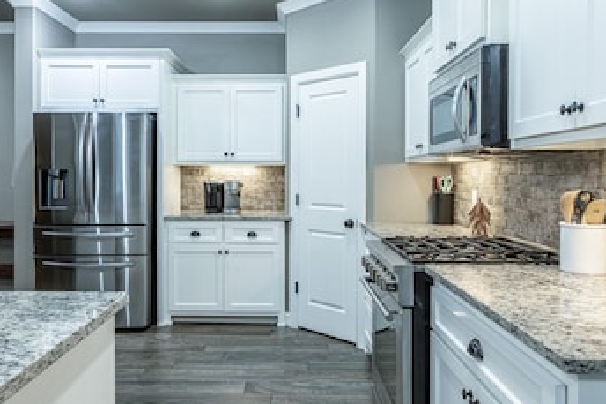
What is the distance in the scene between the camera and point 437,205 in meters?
3.76

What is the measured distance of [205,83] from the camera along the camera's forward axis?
4598 mm

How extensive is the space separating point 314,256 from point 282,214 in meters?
0.61

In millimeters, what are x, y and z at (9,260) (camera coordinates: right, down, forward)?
(-2975, 584, 5313)

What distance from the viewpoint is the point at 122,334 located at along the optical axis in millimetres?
4194

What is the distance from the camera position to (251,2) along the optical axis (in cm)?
443

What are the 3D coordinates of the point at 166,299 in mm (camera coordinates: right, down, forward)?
(-1147, 805, 4447)

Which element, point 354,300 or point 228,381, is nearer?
point 228,381

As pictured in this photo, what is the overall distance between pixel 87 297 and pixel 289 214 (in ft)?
9.81

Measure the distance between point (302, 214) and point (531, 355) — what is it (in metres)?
3.15

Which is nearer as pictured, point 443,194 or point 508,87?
point 508,87

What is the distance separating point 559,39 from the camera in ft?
5.55

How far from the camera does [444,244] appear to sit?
97.9 inches

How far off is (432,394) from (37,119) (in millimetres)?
3703

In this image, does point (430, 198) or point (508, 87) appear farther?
point (430, 198)

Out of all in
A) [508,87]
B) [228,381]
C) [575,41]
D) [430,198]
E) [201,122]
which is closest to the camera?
[575,41]

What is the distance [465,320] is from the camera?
5.35ft

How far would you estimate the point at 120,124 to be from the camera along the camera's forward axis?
421 centimetres

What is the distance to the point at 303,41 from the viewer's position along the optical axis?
4316 millimetres

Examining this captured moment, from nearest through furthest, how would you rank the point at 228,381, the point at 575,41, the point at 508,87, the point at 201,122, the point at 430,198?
the point at 575,41 < the point at 508,87 < the point at 228,381 < the point at 430,198 < the point at 201,122

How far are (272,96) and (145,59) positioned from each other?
1105mm

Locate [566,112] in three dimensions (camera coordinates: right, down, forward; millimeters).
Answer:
(785, -271, 1616)

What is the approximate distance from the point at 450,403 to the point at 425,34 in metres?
2.16
